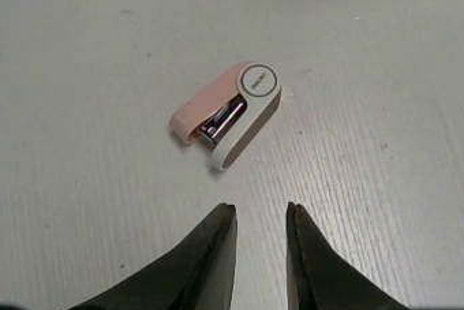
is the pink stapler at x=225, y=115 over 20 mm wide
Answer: yes
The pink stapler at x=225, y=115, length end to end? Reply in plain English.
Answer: Around 59 mm long.
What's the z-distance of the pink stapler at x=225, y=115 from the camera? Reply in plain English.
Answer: 311 mm or so.
